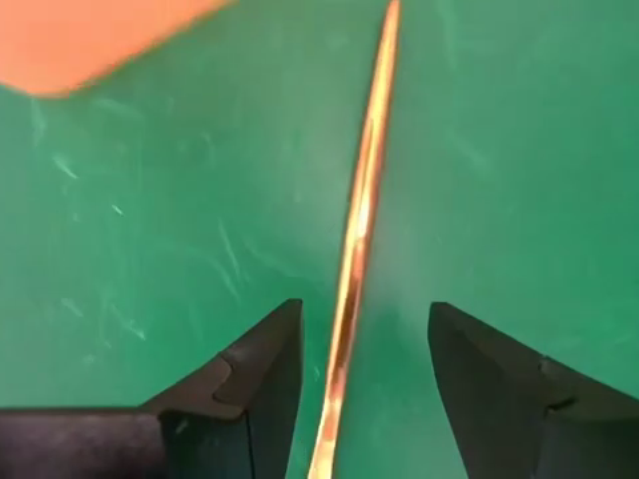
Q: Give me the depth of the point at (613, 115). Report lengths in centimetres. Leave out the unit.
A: 15.1
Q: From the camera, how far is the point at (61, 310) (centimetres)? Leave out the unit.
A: 13.5
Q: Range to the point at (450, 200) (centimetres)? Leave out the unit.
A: 14.5
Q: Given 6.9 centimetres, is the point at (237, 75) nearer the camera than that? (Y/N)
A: N
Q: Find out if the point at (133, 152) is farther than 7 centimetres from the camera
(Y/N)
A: Y
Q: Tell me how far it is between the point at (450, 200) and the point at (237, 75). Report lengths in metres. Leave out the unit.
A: 0.084
